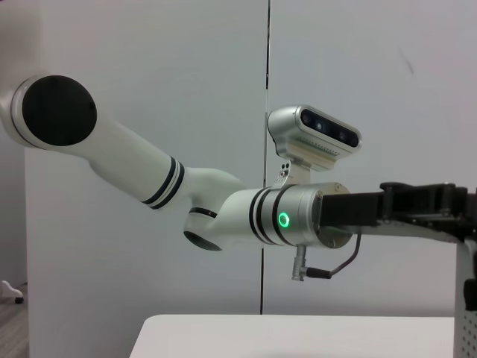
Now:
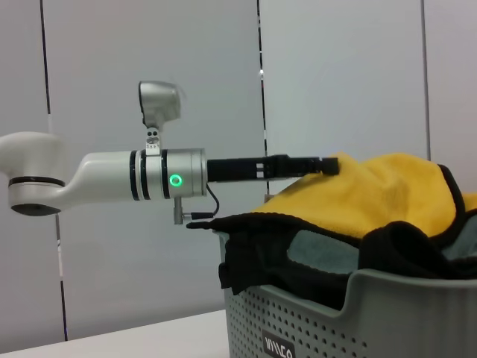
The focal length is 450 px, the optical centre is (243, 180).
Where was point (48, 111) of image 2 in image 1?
[266, 86]
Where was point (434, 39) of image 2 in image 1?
out of view
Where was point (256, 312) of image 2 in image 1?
out of view
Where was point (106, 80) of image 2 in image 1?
[325, 54]
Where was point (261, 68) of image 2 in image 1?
out of view
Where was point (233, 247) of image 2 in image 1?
out of view
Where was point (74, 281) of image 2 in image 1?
[273, 257]
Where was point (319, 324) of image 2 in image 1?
out of view
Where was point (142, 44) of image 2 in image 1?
[368, 13]
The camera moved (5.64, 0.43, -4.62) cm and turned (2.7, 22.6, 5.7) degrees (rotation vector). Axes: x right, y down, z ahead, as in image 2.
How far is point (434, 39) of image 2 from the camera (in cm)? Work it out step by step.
Same point in image 1: out of view, so can't triangulate
Depth ≈ 56.5 cm
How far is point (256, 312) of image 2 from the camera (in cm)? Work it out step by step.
Same point in image 1: out of view, so can't triangulate
Depth ≈ 43.8 cm
